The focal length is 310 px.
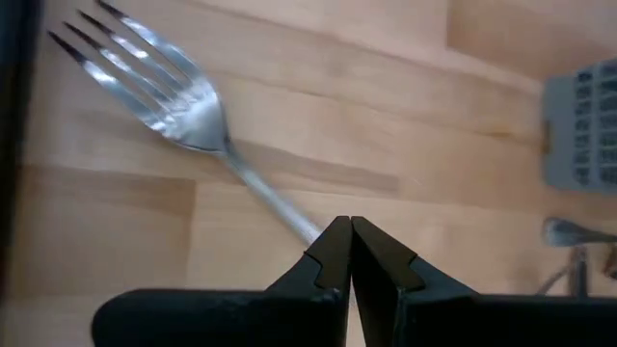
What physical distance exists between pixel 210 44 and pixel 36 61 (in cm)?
6.3

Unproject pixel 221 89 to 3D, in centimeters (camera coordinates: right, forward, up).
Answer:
(-4.0, 13.9, 3.9)

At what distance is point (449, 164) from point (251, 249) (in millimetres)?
128

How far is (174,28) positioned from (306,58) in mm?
60

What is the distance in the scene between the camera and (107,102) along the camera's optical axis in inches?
4.80

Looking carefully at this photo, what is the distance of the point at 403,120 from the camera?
0.581 feet

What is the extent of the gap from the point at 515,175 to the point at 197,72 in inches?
8.28

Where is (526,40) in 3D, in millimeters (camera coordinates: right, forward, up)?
(152, 217, 97)

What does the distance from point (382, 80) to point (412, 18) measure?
0.043 meters

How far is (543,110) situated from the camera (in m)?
0.225

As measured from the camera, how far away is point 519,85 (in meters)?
0.214

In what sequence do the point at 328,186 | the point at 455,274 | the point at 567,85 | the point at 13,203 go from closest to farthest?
the point at 13,203, the point at 328,186, the point at 455,274, the point at 567,85

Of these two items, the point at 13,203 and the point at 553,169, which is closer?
the point at 13,203

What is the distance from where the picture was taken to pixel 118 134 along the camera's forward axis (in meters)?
0.124

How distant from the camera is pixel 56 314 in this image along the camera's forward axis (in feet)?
0.380

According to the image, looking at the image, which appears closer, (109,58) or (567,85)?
(109,58)

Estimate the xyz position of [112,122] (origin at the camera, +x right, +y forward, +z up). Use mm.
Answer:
(-79, 123, 22)

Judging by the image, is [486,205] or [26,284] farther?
[486,205]

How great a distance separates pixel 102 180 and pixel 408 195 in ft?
0.488

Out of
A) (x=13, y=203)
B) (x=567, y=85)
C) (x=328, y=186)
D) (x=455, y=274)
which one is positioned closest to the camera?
(x=13, y=203)

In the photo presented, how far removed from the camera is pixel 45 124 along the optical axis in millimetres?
114

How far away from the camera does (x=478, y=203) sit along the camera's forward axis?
0.200 metres

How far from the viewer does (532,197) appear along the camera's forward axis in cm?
22.1
